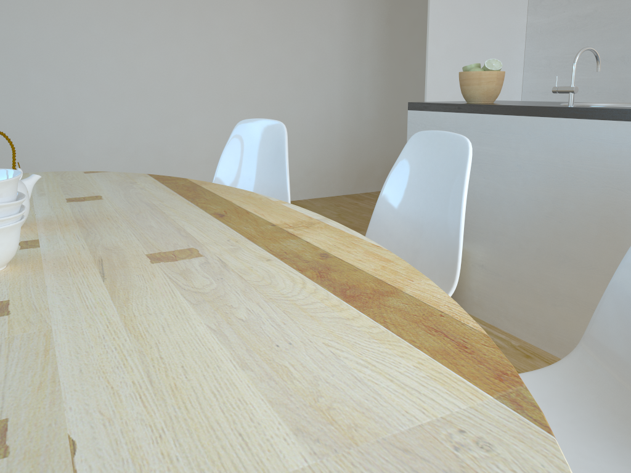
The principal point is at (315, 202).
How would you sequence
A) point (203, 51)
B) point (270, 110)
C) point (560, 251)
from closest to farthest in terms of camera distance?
point (560, 251)
point (203, 51)
point (270, 110)

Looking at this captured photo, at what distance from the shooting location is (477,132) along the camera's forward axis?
2.35 m

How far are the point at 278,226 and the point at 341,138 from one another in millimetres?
4070

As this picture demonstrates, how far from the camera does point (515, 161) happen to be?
219 cm

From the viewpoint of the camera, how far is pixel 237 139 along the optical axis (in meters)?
2.29

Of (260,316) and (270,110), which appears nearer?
(260,316)

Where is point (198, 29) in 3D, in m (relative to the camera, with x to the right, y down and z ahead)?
(-0.94, -1.39, 4.38)

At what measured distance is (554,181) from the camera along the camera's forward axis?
80.0 inches

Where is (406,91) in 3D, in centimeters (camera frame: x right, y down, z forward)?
(91, -111, 545)

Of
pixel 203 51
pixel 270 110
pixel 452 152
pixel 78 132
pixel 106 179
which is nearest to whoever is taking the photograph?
pixel 452 152

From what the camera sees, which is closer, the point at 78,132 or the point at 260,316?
the point at 260,316

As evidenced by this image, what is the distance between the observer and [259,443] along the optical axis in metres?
0.46

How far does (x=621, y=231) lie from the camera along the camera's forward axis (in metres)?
1.82

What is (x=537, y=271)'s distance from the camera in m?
2.14

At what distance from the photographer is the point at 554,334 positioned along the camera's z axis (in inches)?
82.9

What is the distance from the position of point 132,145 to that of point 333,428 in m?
4.14

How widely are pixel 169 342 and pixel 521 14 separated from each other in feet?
14.0

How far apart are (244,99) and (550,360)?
3342mm

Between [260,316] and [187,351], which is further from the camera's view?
[260,316]

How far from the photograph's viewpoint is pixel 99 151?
419 cm

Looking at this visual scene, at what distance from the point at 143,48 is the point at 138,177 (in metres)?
2.69

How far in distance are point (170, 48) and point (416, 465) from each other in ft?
14.1

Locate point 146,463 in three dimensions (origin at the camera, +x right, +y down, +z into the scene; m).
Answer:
(-0.13, 0.21, 0.44)
